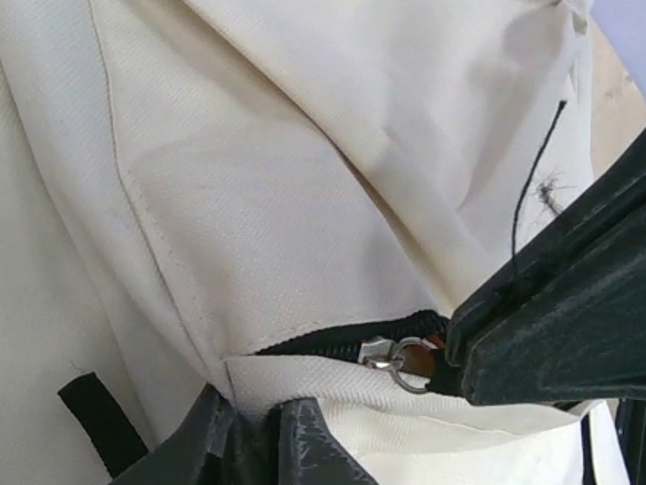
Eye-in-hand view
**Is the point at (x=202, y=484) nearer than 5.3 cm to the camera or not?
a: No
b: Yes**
a

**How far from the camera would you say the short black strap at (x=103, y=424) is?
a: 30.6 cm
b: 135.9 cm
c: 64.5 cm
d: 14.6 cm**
d

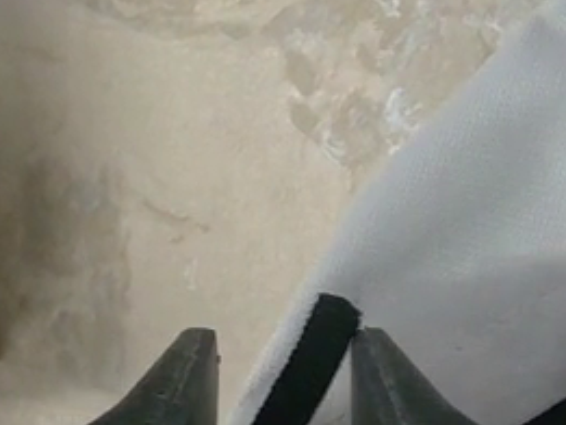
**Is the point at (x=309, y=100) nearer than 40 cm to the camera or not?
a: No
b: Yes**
b

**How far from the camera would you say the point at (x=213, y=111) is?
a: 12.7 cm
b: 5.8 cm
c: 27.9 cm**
c

